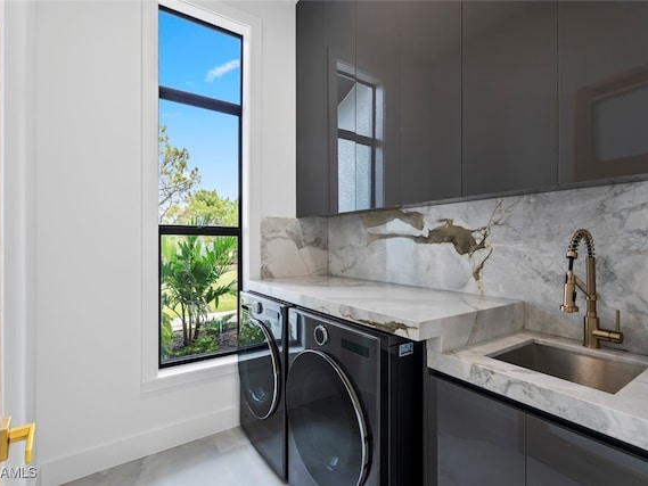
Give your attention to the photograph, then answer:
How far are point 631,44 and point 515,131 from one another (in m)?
0.34

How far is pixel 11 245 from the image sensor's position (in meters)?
1.07

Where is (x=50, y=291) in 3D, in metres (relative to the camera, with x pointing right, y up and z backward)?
(-1.38, -0.25, -1.70)

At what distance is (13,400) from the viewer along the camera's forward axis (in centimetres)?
99

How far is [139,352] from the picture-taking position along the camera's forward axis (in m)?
1.94

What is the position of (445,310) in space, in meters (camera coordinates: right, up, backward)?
(0.47, -0.26, -1.31)

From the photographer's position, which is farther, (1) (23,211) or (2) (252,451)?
(2) (252,451)

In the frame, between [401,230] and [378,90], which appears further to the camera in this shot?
[401,230]

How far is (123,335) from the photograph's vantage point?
6.26 feet

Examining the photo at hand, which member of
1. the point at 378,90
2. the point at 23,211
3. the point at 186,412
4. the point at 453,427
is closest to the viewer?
the point at 453,427

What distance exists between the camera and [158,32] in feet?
6.74

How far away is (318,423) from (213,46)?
8.03 ft

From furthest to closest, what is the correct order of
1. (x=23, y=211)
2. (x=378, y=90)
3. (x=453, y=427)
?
(x=378, y=90), (x=23, y=211), (x=453, y=427)

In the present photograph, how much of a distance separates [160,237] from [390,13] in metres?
1.78

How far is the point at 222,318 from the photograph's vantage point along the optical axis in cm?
238

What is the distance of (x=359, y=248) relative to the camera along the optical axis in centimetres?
245

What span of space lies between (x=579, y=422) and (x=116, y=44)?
8.37ft

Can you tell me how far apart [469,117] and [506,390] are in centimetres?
98

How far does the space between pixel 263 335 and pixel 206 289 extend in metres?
0.70

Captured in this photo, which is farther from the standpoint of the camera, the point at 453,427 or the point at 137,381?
the point at 137,381

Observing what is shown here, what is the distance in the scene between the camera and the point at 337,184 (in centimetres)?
204

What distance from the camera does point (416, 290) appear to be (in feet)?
6.15

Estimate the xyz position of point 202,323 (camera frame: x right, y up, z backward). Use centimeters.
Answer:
(-83, -55, -230)
